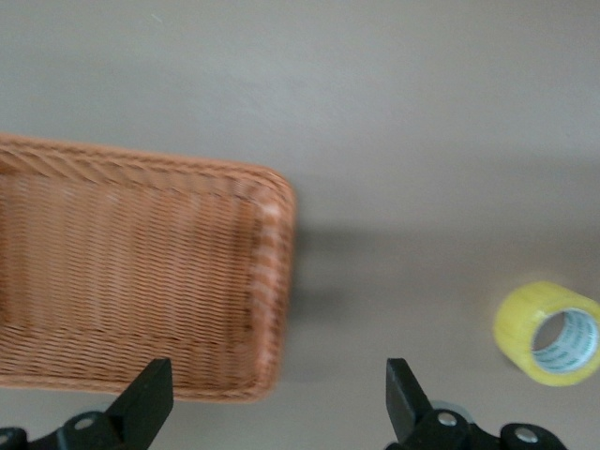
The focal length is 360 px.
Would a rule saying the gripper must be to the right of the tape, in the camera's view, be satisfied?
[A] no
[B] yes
A
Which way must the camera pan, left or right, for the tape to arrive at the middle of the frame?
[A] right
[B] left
A
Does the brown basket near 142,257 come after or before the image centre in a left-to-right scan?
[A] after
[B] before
B
